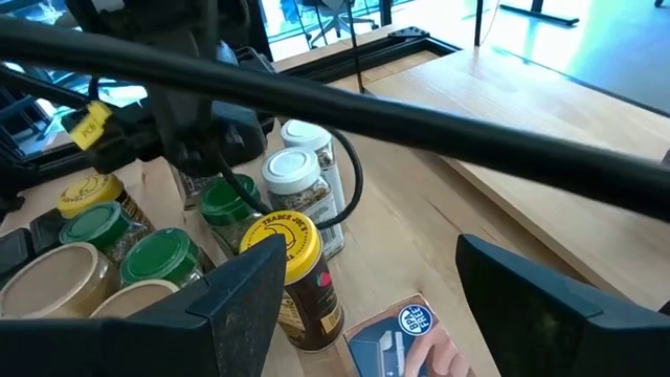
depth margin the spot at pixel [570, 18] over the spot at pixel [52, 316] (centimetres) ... 238.0
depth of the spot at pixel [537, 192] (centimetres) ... 28.0
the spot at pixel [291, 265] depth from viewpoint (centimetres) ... 19.1
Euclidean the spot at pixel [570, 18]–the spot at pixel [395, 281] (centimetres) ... 317.1
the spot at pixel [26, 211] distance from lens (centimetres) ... 46.5
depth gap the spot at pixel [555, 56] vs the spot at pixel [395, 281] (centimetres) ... 194.3
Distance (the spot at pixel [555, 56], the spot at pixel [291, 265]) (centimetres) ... 267.4
